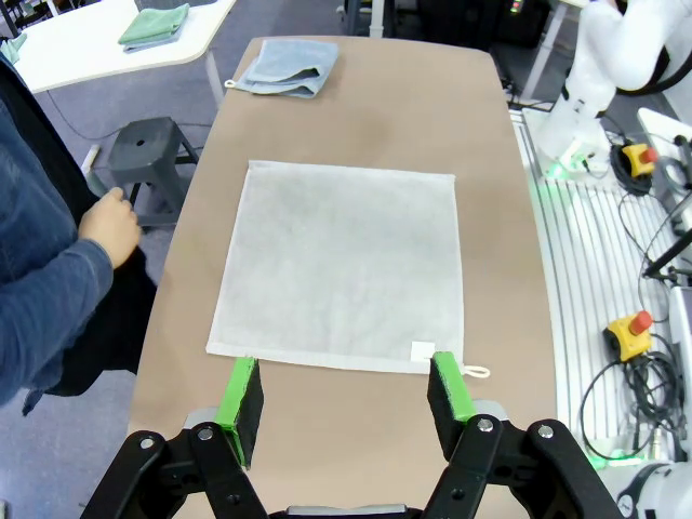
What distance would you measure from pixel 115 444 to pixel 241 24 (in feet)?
8.81

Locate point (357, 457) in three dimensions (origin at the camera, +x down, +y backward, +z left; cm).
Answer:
(24.1, -45.6, -1.6)

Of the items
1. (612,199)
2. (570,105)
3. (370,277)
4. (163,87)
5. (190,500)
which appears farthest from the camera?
(163,87)

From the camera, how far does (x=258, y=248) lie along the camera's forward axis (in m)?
0.59

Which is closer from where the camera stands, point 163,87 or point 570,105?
point 570,105

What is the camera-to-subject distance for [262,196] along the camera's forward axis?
631 millimetres

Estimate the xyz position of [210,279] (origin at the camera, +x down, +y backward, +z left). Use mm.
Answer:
(19, -566, 202)

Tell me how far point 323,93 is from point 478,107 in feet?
1.06

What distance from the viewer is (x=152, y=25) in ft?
2.85

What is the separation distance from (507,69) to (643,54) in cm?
194.8

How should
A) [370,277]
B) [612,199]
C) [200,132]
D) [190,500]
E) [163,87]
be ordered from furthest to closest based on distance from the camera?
[163,87] > [200,132] > [612,199] > [370,277] > [190,500]

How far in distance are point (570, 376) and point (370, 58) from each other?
791 mm

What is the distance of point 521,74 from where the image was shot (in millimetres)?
2130

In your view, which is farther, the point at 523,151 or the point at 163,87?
the point at 163,87

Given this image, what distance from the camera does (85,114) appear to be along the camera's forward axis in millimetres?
2039

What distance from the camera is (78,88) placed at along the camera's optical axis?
2.19m

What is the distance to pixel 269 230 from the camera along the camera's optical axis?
1.973 feet

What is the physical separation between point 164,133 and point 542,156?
130.6 centimetres

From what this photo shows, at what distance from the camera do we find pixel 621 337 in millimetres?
608

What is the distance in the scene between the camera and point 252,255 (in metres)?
0.58

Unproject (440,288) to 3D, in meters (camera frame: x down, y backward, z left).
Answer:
(0.031, -0.561, -0.140)

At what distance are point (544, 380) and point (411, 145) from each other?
0.46 m

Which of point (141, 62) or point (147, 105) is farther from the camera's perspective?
point (147, 105)
